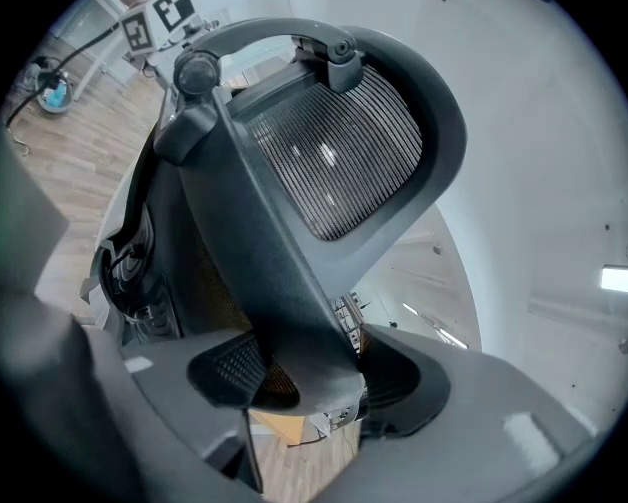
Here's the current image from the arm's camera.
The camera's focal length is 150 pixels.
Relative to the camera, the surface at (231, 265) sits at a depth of 7.1 cm.
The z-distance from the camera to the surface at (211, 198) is 6.6 cm.
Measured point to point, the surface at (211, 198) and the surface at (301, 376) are 11.3 cm apart.
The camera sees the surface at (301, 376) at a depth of 7.7 cm.
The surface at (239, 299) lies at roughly 7.3 cm from the camera.
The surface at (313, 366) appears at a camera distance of 7.6 cm.
